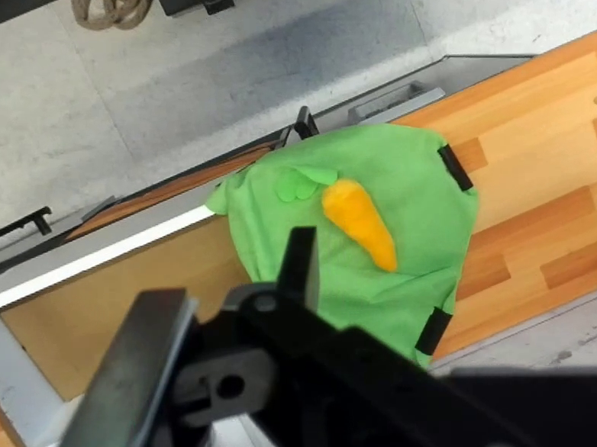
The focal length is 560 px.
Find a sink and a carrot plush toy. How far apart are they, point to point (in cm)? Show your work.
Sink: pixel (96, 306), depth ≈ 64.6 cm
Carrot plush toy: pixel (359, 223), depth ≈ 52.0 cm
Difference across the image ≈ 32.4 cm
Depth difference = 64.6 - 52.0 = 12.6 cm
Total distance = √(difference across the image² + depth difference²) = √(32.4² + 12.6²) = 34.8 cm
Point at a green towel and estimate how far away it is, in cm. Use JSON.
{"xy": [416, 171], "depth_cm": 54.1}
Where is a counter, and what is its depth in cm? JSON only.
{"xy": [561, 168], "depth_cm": 55.4}
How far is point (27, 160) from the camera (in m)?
1.092
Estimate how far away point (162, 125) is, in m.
1.095
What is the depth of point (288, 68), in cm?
108.1
